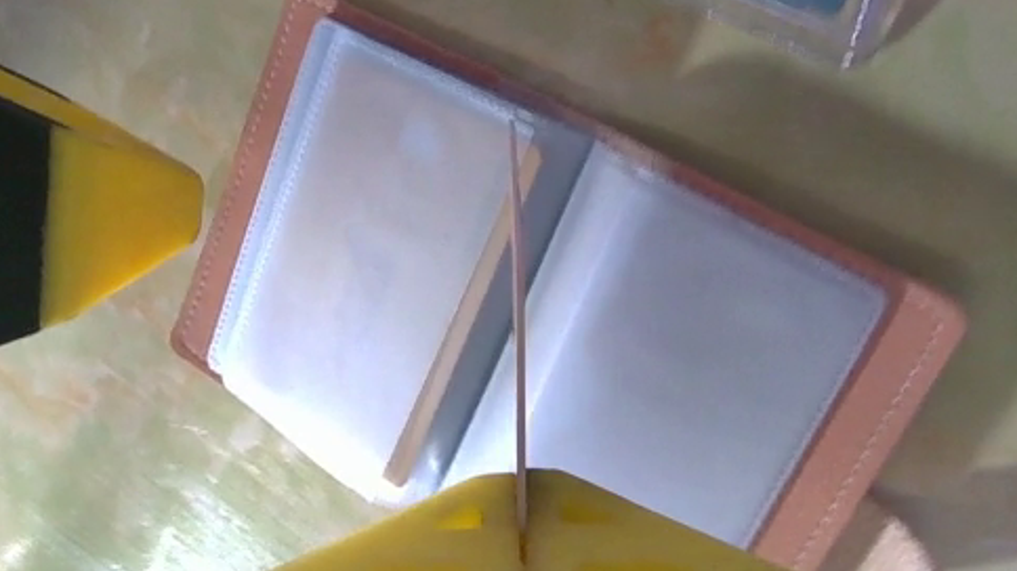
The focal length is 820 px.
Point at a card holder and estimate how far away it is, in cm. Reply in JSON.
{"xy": [732, 366], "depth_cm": 15.4}
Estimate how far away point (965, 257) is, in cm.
14.5
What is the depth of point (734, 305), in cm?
15.2
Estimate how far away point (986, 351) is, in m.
0.145
